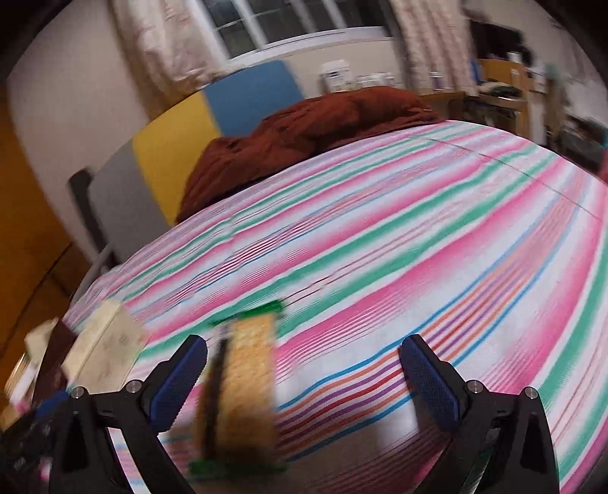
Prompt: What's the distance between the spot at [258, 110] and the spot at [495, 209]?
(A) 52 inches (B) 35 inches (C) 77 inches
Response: B

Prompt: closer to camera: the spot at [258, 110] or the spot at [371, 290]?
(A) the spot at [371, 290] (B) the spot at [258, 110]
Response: A

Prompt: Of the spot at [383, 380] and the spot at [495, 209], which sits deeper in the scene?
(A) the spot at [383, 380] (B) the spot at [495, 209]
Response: B

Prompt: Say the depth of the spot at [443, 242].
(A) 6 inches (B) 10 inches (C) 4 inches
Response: A

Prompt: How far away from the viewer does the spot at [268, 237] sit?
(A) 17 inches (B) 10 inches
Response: B

